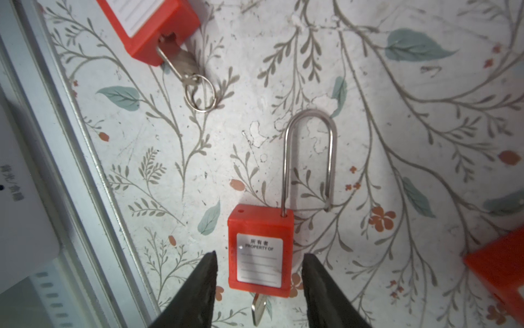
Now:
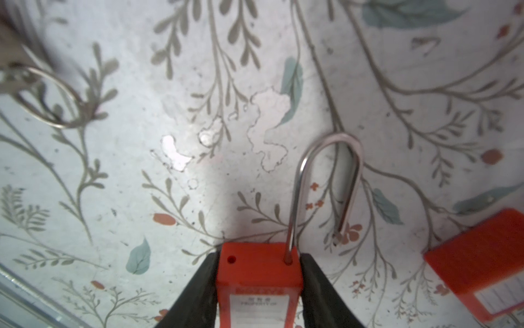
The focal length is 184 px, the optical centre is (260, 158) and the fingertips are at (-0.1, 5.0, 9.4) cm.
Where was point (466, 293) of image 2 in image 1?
[509, 289]
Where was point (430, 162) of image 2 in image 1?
[451, 158]
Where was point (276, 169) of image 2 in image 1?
[324, 152]
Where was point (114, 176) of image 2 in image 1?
[214, 147]
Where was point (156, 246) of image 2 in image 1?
[225, 209]
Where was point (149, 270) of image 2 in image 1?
[214, 232]
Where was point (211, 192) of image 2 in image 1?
[275, 166]
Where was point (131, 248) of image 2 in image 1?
[207, 207]
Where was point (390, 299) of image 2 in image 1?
[435, 317]
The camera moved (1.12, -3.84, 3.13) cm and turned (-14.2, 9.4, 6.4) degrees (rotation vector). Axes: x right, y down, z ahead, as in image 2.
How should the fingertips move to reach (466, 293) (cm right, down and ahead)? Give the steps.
Same point in image 1: (509, 289)
Lens distortion: small
With the camera's turn undone = (509, 289) rotated by (14.2, -9.4, -6.4) degrees = (427, 196)
Disparity in y = 196 - 293 = -97 px
Pixels from centre = 196 - 158 = 38 px
Depth = (focal length · move down - pixels from centre · move ahead) / disparity = (184 · (-3.84) - 38 · 3.13) / (-97) = (-706.56 - 118.94) / (-97) = -825.5 / (-97) = 8.5 cm
Right of the camera ≈ 9.6 cm
Down from the camera ≈ 5.9 cm
From the fingertips = (right, down, depth) - fingertips = (9.6, 5.9, 8.5) - (-0.1, 5.0, 9.4) = (9.7, 0.9, -0.9) cm
Between the fingers? no
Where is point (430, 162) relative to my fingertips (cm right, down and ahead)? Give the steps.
Same point in image 1: (451, 158)
Lens distortion: small
With the camera's turn undone = (451, 158) rotated by (14.2, -9.4, -6.4) degrees = (400, 97)
Disparity in y = 97 - 162 = -65 px
Pixels from centre = 97 - 158 = -61 px
Depth = (focal length · move down - pixels from centre · move ahead) / disparity = (184 · (-3.84) - (-61) · 3.13) / (-65) = (-706.56 - (-190.93)) / (-65) = -515.63 / (-65) = 7.9 cm
Right of the camera = (x - centre x) · depth / focal length = (430 - 260) · 7.9 / 184 = 7.3 cm
Down from the camera = (y - centre y) · depth / focal length = (162 - 158) · 7.9 / 184 = 0.2 cm
From the fingertips = (right, down, depth) - fingertips = (7.3, 0.2, 7.9) - (-0.1, 5.0, 9.4) = (7.4, -4.8, -1.5) cm
Between the fingers? no
